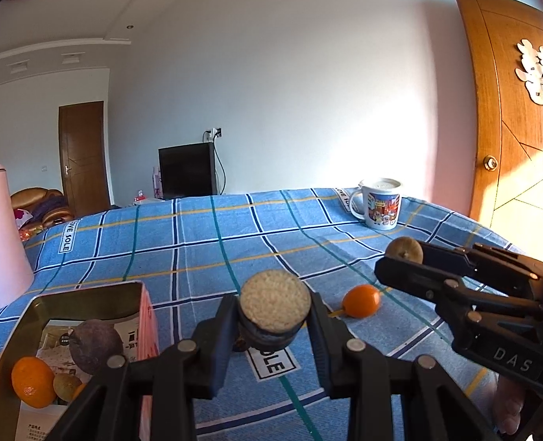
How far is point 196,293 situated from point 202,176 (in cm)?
155.7

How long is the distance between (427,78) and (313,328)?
1280mm

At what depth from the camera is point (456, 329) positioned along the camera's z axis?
73 mm

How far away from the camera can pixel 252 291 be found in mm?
106

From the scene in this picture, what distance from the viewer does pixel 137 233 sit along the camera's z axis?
1.285ft

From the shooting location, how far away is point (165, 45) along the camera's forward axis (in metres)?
1.909

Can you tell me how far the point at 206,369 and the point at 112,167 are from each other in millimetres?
4459

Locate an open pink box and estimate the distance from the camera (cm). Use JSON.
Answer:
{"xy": [148, 316], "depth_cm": 17.8}

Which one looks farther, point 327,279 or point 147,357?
point 327,279

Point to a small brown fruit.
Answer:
(66,386)

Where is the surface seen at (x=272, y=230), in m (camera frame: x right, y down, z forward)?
(0.002, 0.019, 0.454)

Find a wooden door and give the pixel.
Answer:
(514, 107)

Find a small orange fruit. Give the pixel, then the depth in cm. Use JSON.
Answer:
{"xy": [361, 301], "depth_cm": 21.6}

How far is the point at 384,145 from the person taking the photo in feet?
3.563

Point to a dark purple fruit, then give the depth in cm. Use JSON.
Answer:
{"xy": [95, 347], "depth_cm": 12.5}

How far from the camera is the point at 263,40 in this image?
129.1 centimetres

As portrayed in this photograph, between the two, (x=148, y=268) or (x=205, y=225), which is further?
(x=205, y=225)

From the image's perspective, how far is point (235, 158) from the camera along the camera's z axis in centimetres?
169.5

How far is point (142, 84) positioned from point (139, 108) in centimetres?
31.9

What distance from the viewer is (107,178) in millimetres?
3576

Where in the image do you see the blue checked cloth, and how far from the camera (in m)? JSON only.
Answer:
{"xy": [199, 245], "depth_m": 0.396}

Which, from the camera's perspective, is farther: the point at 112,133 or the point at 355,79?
the point at 112,133

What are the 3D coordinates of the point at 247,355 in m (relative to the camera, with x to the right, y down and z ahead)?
(-0.021, 0.113, 0.180)
